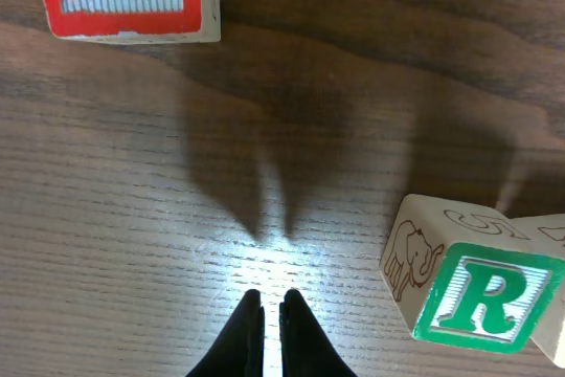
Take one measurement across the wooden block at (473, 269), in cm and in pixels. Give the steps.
Physical size ≈ 4.0 cm
Edge pixels: (460, 346), (484, 208)
Apparent size = √((484 − 460)² + (346 − 208)²) = 140 px
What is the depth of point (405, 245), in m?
0.098
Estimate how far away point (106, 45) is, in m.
0.091
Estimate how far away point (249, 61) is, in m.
0.092
